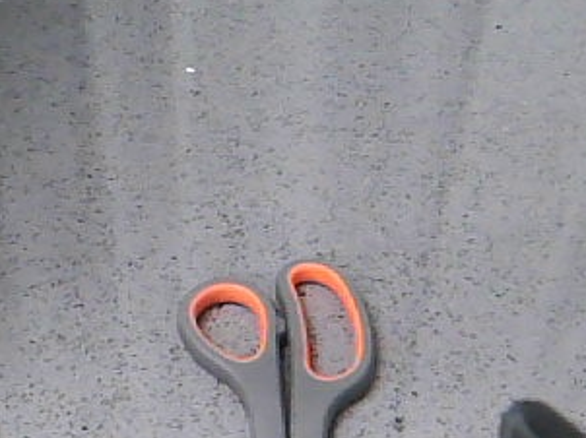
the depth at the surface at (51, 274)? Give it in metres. It's about 0.402 m away.
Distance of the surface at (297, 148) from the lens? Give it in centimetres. Approximately 47.9 cm.
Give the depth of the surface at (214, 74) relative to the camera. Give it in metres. It's 0.525 m away.
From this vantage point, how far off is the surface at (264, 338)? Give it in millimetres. Roughly 371 mm.
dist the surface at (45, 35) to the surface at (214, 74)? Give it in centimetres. The distance is about 10.6 cm.
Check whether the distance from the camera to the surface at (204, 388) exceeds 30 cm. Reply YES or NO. YES
